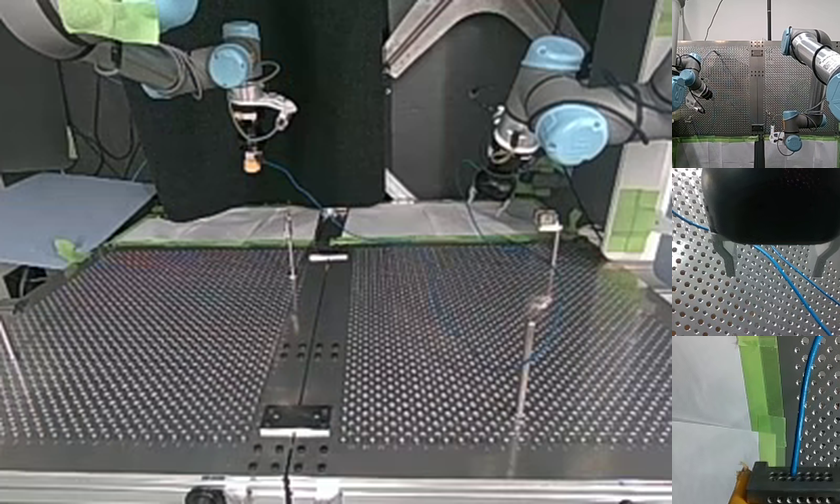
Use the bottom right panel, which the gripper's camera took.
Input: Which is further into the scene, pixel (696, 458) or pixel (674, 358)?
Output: pixel (696, 458)
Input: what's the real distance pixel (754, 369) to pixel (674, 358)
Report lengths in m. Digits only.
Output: 0.117
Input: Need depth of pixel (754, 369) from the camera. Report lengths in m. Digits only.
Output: 0.401
